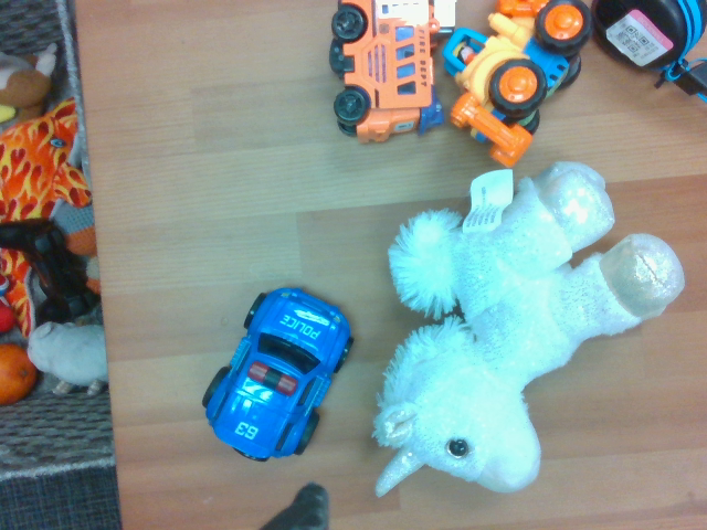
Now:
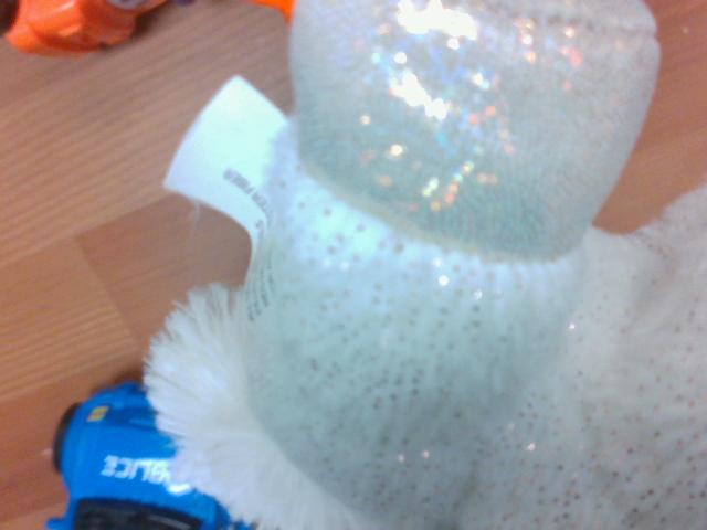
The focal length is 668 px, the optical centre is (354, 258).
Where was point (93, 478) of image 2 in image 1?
[281, 321]
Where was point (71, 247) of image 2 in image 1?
[291, 216]
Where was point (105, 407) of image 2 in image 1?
[288, 293]
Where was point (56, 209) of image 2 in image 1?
[293, 196]
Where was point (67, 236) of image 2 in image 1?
[292, 210]
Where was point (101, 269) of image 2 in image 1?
[301, 232]
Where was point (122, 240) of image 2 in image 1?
[318, 221]
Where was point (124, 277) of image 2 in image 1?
[311, 239]
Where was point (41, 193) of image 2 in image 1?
[289, 186]
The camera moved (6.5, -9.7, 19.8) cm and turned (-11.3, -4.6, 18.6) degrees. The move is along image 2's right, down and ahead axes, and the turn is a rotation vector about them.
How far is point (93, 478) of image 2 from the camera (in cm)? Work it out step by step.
Match in image 1: (281, 321)
Lens distortion: small
With the camera's turn undone = (281, 321) rotated by (11.3, 4.6, -18.6) degrees = (337, 202)
Disparity in y = 202 − 478 = -276 px
Pixels from centre = 202 − 258 = -56 px
Depth = (focal length × move down − pixels from centre × move ahead) / disparity = (668 × (-9.7) − (-56) × 19.8) / (-276) = (-6479.6 − (-1108.8)) / (-276) = -5370.8 / (-276) = 19.5 cm
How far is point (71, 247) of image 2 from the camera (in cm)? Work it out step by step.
Match in image 1: (291, 216)
Lens distortion: small
With the camera's turn undone = (291, 216) rotated by (11.3, 4.6, -18.6) degrees = (311, 98)
Disparity in x = 311 − 71 = 240 px
Pixels from centre = 311 − 354 = -43 px
Depth = (focal length × move right − pixels from centre × move ahead) / disparity = (668 × 6.5 − (-43) × 19.8) / 240 = (4342 − (-851.4)) / 240 = 5193.4 / 240 = 21.6 cm
